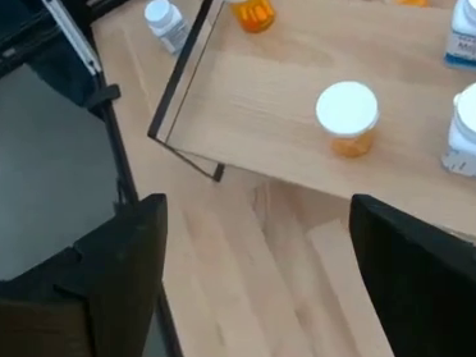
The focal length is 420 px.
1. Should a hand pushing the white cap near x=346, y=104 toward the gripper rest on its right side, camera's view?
Yes
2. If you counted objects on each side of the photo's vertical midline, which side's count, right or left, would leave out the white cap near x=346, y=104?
Left
